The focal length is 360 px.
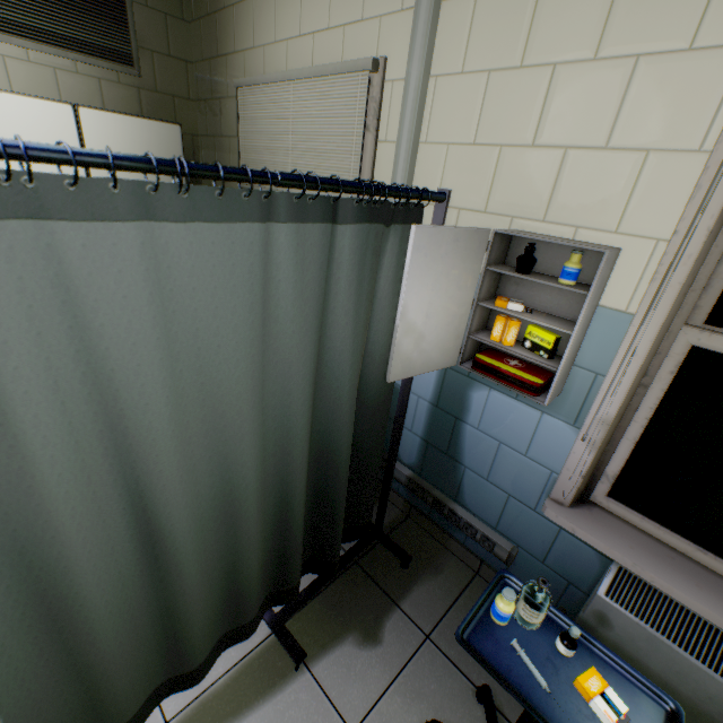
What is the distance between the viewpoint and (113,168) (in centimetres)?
59

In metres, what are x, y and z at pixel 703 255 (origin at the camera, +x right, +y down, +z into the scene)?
(1.09, -0.34, 1.15)

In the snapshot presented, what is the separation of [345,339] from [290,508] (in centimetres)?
68

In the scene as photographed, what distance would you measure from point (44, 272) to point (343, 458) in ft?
3.57

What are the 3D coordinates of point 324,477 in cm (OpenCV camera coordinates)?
(-15, 47, 148)

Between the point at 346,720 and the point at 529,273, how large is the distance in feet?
6.22

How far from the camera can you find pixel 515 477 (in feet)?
5.77

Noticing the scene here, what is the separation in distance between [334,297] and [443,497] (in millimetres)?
1483

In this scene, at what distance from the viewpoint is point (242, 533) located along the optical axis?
1.21 m

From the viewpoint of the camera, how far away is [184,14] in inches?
108

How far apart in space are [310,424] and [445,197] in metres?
0.95

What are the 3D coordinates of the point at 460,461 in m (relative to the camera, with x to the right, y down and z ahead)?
(0.54, 0.55, 1.97)

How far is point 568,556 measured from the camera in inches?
65.5

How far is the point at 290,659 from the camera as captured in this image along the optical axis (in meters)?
1.60

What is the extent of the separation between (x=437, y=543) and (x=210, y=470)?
168 cm

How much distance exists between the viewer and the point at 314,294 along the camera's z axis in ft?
3.43

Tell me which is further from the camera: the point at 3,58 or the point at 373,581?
the point at 3,58

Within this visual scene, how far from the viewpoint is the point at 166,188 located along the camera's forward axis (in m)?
0.68

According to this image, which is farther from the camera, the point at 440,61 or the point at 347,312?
the point at 440,61

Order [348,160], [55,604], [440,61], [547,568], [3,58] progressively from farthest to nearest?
[3,58] → [348,160] → [547,568] → [440,61] → [55,604]

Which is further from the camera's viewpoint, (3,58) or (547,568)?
(3,58)

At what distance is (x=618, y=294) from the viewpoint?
1.29 metres

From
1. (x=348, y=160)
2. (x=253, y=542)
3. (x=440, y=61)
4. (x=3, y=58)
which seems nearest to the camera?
(x=253, y=542)
